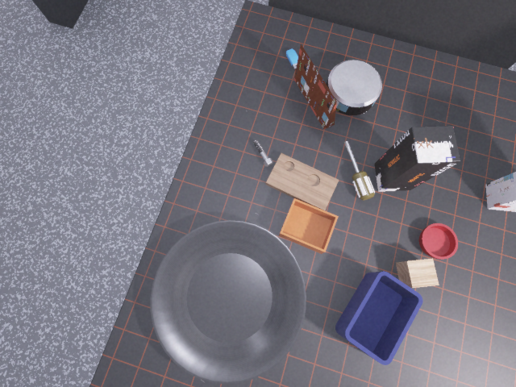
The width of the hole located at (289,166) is 0.016 metres.
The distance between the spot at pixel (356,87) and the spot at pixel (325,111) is 0.068 metres.
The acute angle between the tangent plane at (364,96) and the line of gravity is 90 degrees.
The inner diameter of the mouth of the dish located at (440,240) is 0.044 metres.
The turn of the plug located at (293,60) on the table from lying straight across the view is 67 degrees.
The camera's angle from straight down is 15 degrees.
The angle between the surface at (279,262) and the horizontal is 25 degrees.
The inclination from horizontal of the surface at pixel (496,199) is 90 degrees.
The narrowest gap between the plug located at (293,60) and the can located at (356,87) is 0.049 metres.
